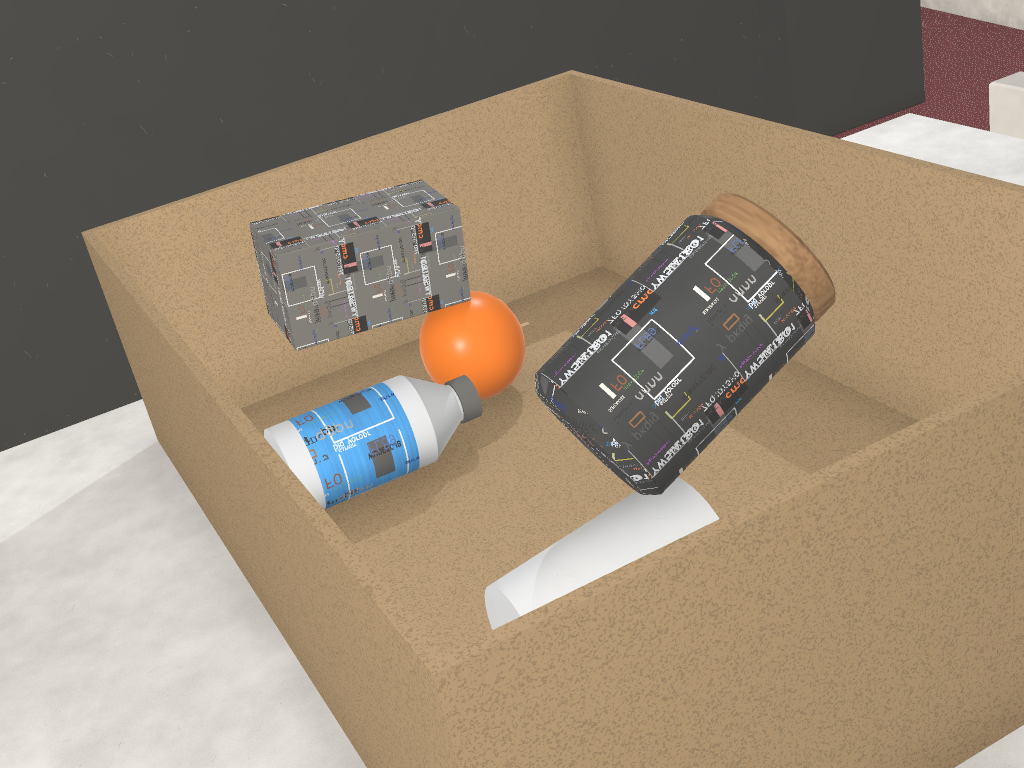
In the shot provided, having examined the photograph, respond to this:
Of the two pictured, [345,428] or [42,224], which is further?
[42,224]

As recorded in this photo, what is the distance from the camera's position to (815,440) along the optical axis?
796 mm

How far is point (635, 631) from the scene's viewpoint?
43.9 cm

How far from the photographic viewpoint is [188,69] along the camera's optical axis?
1182 millimetres

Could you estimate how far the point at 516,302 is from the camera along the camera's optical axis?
3.510ft

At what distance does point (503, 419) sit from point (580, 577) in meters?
0.311

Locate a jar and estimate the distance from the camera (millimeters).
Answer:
[687,341], 579 millimeters

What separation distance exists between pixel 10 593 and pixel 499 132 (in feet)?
1.614

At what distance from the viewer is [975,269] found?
2.292 feet

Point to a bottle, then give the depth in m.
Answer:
[373, 435], 0.813 m

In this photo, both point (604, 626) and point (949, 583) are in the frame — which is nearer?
point (604, 626)

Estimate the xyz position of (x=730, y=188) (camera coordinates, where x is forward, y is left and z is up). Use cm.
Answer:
(88.2, -14.9, 13.3)

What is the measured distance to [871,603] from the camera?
1.613ft

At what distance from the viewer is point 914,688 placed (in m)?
0.521

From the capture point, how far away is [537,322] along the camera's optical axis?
3.369ft

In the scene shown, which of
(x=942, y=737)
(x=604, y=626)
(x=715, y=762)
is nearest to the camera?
(x=604, y=626)

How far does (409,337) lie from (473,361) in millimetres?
168

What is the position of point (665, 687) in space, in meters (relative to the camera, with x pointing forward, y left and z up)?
(0.455, -0.054, -0.107)

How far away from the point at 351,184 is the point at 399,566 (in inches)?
13.31
